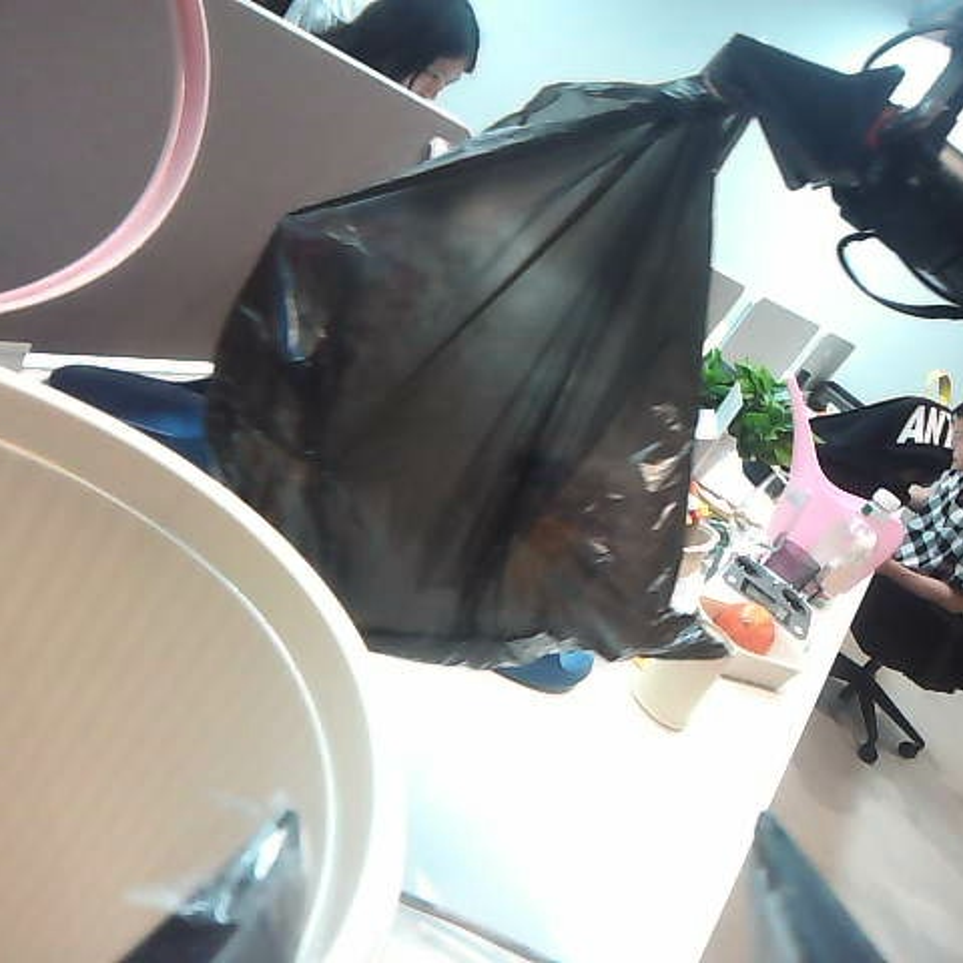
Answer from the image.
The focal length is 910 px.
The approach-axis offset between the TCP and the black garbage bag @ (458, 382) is 35.3 cm.
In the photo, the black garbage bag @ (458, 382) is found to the left of the gripper.
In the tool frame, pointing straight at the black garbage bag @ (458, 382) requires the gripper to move down.
